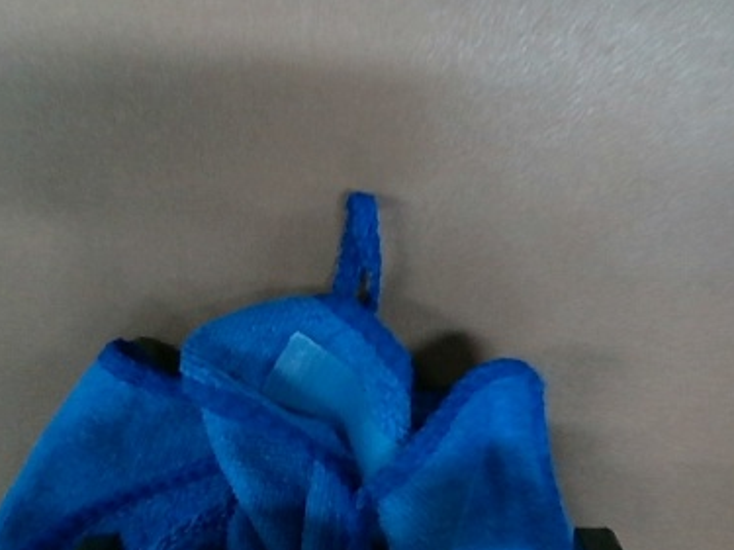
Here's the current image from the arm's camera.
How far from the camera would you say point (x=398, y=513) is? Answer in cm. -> 14.5
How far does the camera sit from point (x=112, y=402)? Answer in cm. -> 15.2
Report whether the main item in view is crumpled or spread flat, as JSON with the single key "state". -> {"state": "crumpled"}
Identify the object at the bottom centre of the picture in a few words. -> A blue cloth with a hanging loop
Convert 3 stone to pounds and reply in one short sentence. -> 3 stone is 42 pounds.
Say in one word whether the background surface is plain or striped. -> Plain
